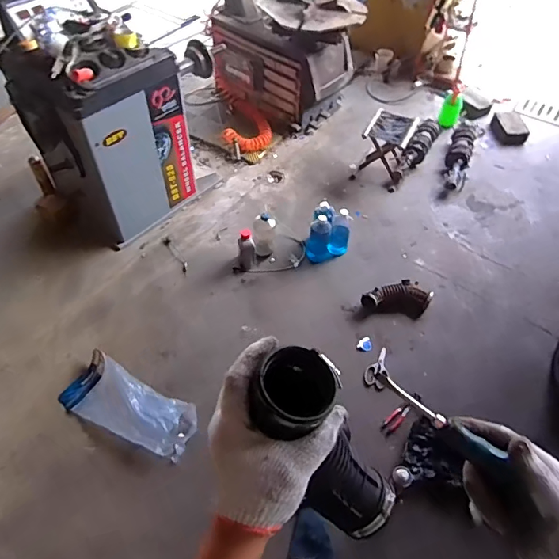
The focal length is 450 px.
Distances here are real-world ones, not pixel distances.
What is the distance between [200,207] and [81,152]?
0.66 metres

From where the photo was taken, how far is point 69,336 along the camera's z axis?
6.141ft

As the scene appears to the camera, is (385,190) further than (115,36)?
Yes

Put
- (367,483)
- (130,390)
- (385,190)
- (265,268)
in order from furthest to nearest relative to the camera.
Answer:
(385,190) → (265,268) → (130,390) → (367,483)

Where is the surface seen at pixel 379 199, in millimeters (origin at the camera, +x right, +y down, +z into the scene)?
(538, -432, 2424)

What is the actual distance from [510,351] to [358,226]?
0.86 metres

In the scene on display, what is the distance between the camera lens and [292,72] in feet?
8.04

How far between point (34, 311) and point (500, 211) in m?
2.33

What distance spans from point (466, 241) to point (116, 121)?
1717mm

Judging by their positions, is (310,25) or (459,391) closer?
(459,391)

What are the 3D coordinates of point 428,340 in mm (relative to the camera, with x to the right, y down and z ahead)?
(639, 259, 1930)

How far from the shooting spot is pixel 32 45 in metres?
1.73

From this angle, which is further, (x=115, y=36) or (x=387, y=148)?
(x=387, y=148)

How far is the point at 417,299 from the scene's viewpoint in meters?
1.99

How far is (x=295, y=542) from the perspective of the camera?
1443 millimetres

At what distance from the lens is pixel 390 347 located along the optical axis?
1.91 meters

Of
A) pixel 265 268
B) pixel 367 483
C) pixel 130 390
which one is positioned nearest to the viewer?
pixel 367 483

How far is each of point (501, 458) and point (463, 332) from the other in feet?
5.42

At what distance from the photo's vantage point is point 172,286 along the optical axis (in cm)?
202.9

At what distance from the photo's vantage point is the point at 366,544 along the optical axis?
1513mm

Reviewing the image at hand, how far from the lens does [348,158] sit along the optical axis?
2.52 metres

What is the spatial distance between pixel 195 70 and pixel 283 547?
6.466 ft

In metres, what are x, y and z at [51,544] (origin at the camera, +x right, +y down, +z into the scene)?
(-0.743, 0.865, 1.473)
